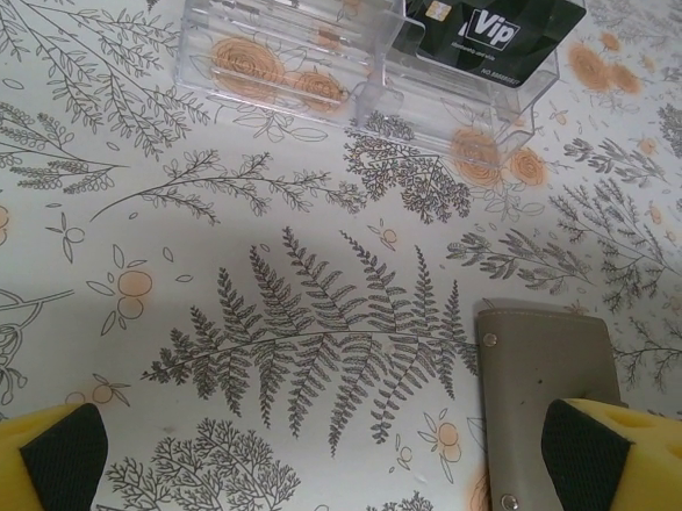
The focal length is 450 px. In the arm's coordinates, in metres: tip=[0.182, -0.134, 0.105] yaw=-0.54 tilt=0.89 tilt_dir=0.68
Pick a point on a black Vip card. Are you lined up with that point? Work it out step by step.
Black Vip card: pixel (496, 26)
Where the gripper would land if lowered straight down: (227, 427)
Gap right in the picture ≈ 0.121 m
Gap up in the picture ≈ 0.197 m
Picture right, in the arm's axes = (cos(yaw), sin(yaw)) = (cos(-0.54), sin(-0.54)) = (0.858, -0.514)
Picture up, in the arm's axes = (-sin(yaw), cos(yaw)) = (0.514, 0.858)
Move = gap right · picture right + gap up · picture up = 0.121 · (0.858, -0.514) + 0.197 · (0.514, 0.858) = (0.205, 0.107) m
Goal = tip + move = (0.182, -0.134) + (0.205, 0.107) = (0.387, -0.027) m
Length of the move = √(0.205² + 0.107²) = 0.231 m
Lined up (within 0.02 m)? 0.231 ≥ 0.02, so no
